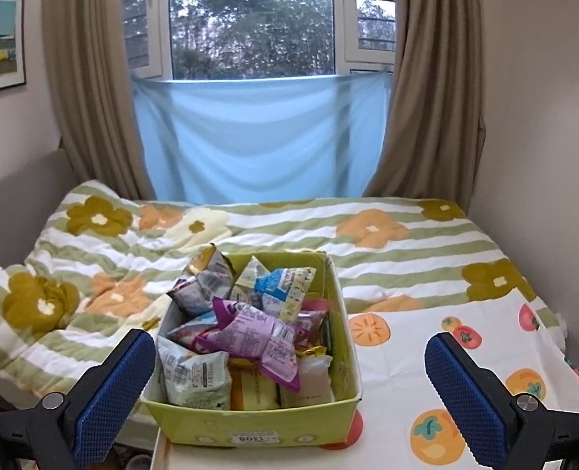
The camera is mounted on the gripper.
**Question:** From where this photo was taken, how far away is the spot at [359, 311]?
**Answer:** around 93.7 centimeters

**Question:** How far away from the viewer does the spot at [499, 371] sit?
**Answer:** around 46.0 centimeters

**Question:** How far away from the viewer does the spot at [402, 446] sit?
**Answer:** around 36.7 centimeters

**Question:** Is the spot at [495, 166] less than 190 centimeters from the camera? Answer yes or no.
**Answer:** yes

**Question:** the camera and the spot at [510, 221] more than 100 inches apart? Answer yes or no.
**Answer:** no

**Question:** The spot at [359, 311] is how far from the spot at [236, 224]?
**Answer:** around 69.4 centimeters

